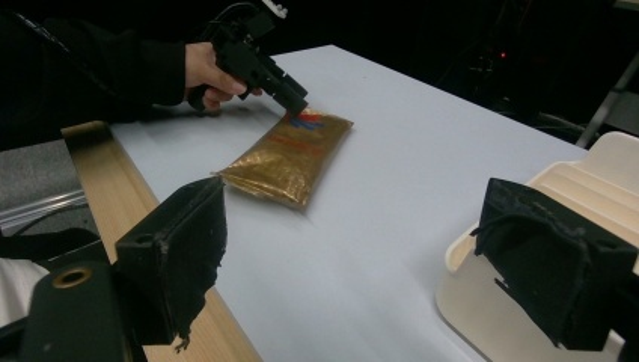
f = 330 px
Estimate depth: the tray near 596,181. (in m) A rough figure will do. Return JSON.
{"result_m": 0.28}
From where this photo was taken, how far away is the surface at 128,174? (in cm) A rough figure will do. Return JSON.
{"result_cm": 37}
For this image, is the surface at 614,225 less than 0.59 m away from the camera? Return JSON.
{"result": true}
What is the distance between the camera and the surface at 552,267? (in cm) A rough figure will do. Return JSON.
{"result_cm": 7}
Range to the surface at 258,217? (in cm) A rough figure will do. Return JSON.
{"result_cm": 31}
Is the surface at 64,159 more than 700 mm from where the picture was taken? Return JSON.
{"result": true}
